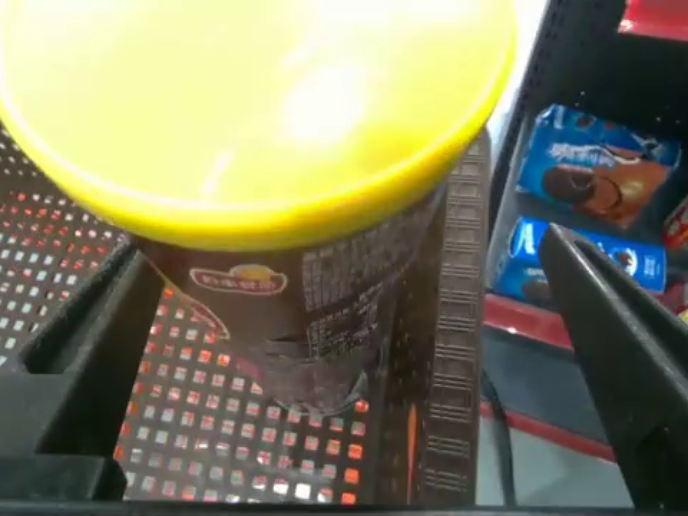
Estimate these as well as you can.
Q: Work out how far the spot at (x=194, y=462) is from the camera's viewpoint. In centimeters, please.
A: Roughly 22.3 centimeters
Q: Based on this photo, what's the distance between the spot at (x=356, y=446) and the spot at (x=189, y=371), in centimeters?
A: Roughly 9.4 centimeters
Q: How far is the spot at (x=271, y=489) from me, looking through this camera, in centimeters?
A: Roughly 21.6 centimeters
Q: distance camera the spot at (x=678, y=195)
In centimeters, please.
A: Roughly 55.5 centimeters
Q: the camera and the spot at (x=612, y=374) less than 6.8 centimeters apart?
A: No
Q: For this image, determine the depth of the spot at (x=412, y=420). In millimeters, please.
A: Roughly 183 millimeters
